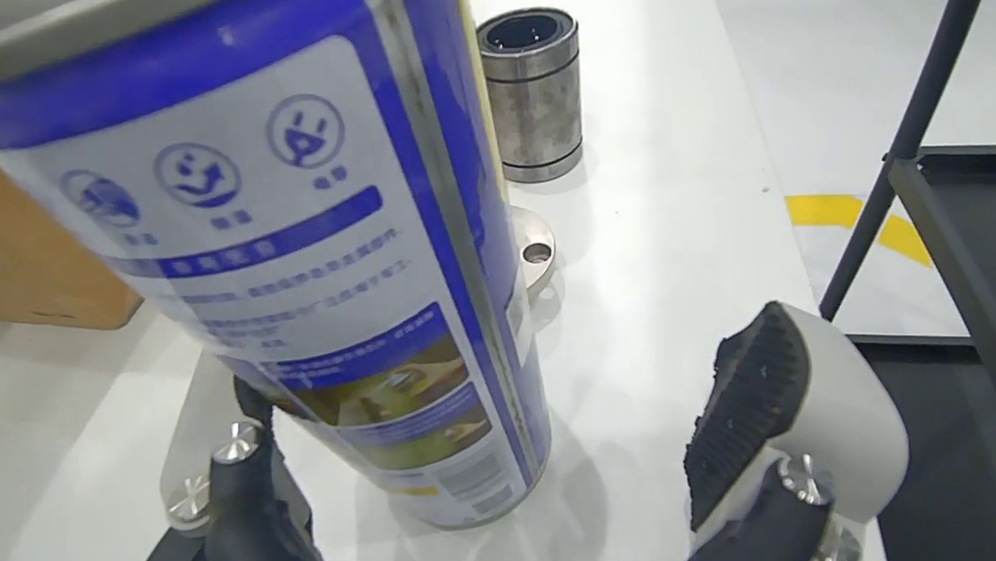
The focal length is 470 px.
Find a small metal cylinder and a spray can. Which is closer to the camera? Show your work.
Small metal cylinder: pixel (527, 51), depth ≈ 20.1 cm
Spray can: pixel (205, 29), depth ≈ 4.1 cm
Depths: 4.1 < 20.1
Closer to the camera: spray can
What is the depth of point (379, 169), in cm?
5.6
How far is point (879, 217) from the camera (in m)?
0.539
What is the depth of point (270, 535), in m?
0.069
